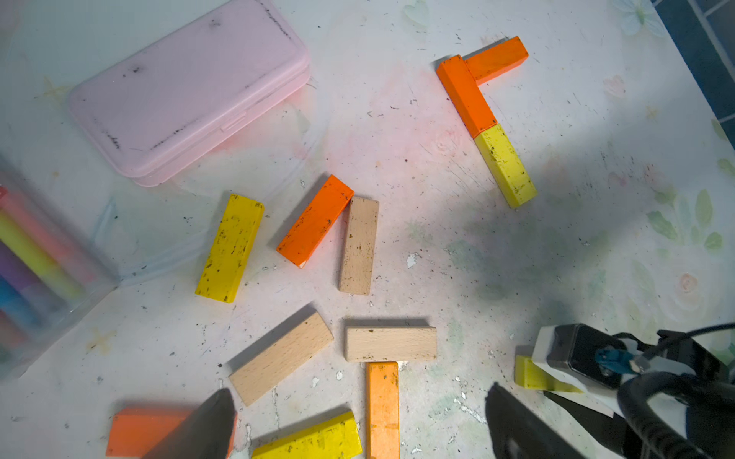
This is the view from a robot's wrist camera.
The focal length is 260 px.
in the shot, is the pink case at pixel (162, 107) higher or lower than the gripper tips higher
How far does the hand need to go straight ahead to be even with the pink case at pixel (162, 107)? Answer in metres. 0.182 m
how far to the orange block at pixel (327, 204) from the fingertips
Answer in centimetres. 17.9 cm
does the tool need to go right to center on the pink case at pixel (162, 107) no
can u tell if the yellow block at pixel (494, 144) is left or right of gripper right
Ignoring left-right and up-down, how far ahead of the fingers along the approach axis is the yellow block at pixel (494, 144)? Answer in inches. 9.6 in
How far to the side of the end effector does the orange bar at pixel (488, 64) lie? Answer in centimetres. right by 15.2 cm
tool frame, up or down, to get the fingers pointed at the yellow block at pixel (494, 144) up
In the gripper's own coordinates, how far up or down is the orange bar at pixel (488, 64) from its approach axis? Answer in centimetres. up by 12.9 cm
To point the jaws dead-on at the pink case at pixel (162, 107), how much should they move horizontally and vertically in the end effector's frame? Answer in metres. left by 0.167 m; up by 0.087 m
